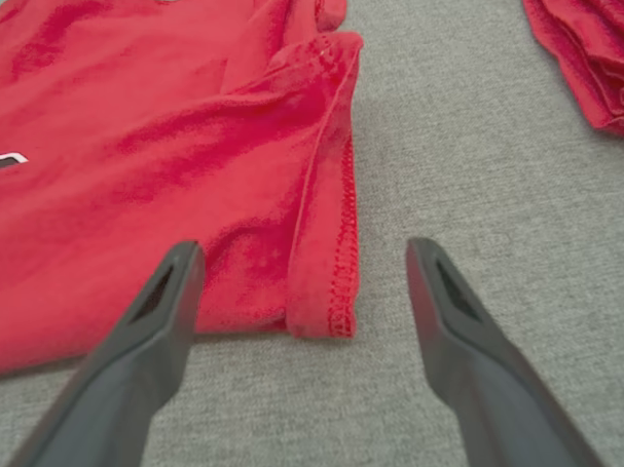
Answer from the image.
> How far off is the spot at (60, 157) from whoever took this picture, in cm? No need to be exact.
The distance from the camera to the spot at (60, 157) is 19 cm.
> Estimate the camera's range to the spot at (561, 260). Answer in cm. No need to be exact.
From the lens, the spot at (561, 260) is about 15 cm away.
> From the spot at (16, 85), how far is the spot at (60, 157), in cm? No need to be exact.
The actual distance between the spot at (16, 85) and the spot at (60, 157) is close to 9 cm.
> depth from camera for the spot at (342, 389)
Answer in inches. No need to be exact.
In this image, the depth of the spot at (342, 389) is roughly 5 in.
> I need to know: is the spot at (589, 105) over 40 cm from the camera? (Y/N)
N.
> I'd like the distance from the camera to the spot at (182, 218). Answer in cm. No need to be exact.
The spot at (182, 218) appears at a camera distance of 16 cm.
